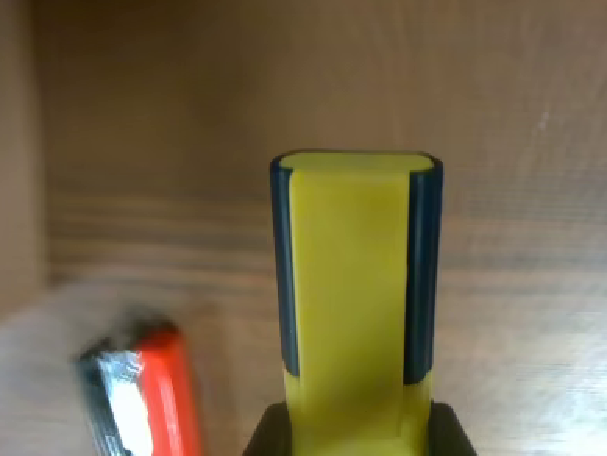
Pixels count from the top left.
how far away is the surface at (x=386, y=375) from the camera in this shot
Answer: 7.2 cm
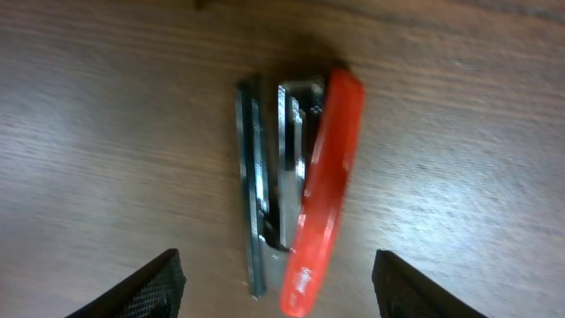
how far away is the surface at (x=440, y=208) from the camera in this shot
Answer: 12.0 cm
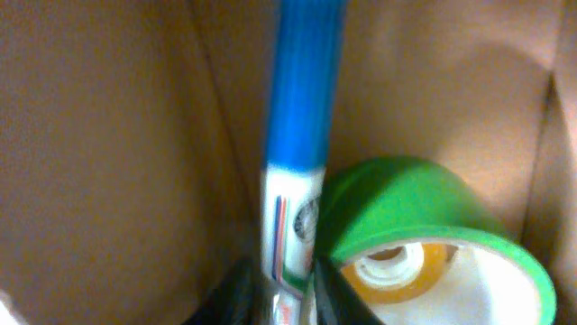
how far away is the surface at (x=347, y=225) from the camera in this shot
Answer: 9.7 cm
